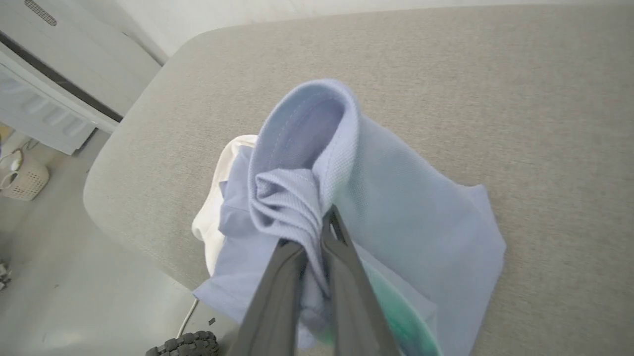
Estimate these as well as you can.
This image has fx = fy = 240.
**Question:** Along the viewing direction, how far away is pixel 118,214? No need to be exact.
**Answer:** 16 inches.

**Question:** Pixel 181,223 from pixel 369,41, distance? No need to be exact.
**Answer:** 14 inches.

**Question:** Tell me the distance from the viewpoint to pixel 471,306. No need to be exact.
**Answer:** 7 inches.

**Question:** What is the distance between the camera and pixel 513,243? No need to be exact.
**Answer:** 7 inches.

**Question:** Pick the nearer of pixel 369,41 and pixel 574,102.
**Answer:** Pixel 574,102.

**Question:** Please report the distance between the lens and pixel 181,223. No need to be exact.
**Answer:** 13 inches.

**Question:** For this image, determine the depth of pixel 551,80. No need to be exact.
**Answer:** 8 inches.

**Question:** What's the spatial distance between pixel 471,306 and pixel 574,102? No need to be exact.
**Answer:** 8 inches.

